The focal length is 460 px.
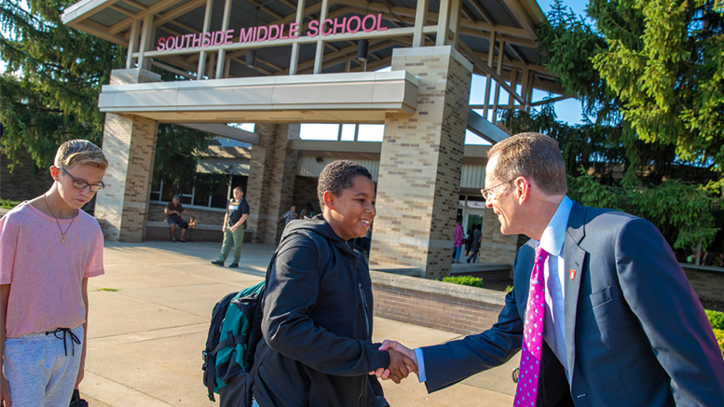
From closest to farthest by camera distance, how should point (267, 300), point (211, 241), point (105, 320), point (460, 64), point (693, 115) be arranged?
point (267, 300)
point (105, 320)
point (693, 115)
point (460, 64)
point (211, 241)

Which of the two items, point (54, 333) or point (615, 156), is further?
point (615, 156)

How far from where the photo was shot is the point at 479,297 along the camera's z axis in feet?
20.7

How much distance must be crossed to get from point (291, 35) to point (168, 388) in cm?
969

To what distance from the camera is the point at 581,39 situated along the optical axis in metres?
9.98

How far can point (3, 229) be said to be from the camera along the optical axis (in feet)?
6.93

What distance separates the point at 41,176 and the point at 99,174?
27.0 metres

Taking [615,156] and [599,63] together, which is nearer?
[599,63]

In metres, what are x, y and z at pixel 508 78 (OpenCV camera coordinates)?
(5.96, -5.09, 18.69)

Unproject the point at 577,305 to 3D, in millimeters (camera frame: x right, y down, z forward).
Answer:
(727, 346, 1550)

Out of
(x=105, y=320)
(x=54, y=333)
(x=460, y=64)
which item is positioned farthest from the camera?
(x=460, y=64)

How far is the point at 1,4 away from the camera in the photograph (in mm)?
15328

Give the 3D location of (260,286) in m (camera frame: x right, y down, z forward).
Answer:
(-0.48, 0.39, 2.15)

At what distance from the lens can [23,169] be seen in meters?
23.7

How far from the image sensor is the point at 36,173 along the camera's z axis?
63.8 ft

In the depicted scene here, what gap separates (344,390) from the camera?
1975 millimetres

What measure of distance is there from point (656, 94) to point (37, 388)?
30.2 feet

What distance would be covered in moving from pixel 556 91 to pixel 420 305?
45.2ft

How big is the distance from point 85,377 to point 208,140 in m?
16.9

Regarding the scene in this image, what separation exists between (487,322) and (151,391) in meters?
4.25

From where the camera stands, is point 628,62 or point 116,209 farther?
point 116,209

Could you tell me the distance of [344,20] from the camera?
10.7 metres

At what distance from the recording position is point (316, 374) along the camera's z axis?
190 centimetres
